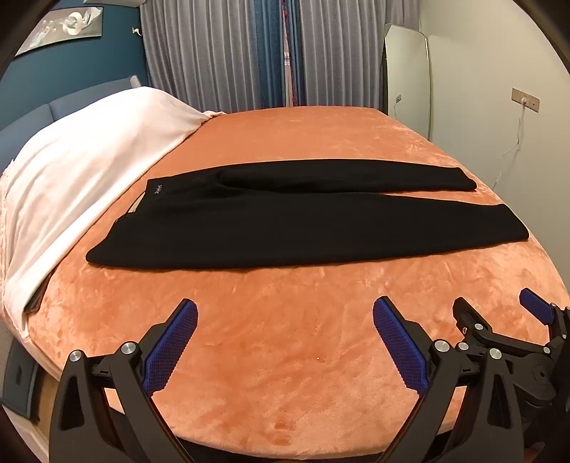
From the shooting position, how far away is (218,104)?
190.5cm

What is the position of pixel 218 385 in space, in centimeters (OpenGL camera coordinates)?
(-6.9, -15.0, -18.7)

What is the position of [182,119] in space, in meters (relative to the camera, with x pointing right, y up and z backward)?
(-0.580, 0.680, -1.012)

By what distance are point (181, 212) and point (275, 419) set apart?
0.398m

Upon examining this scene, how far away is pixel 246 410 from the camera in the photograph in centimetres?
16.8

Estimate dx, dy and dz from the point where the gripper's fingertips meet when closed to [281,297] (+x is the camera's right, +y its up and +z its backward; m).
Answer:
(-0.005, -0.038, -0.144)

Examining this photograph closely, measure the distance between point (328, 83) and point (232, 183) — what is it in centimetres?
195.2

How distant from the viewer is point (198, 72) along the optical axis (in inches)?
64.71

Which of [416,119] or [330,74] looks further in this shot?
[416,119]

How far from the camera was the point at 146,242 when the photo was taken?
0.357 m

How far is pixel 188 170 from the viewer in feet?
2.087

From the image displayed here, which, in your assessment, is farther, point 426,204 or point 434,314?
point 426,204

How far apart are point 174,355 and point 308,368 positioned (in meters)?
0.163

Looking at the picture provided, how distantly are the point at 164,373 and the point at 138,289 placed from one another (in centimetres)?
27.9

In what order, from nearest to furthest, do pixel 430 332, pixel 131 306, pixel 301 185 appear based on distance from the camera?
pixel 430 332
pixel 131 306
pixel 301 185

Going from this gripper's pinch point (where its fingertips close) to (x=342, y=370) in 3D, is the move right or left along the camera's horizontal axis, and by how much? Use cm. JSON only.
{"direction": "right", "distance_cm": 6.0}

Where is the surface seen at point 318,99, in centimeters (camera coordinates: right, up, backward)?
(32.5, 137.7, -183.9)

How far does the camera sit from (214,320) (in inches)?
9.83

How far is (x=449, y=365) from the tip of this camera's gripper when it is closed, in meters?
0.098

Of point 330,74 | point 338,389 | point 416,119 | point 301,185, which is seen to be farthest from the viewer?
point 416,119

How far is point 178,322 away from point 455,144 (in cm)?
226.2

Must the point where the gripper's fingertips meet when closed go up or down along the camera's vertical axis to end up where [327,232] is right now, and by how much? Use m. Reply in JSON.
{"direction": "up", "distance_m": 0.047}

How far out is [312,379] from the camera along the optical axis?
191mm

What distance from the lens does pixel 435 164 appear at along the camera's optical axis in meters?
0.566

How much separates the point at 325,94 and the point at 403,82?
48.40 inches

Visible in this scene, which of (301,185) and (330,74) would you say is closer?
(301,185)

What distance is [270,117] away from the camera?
1194 mm
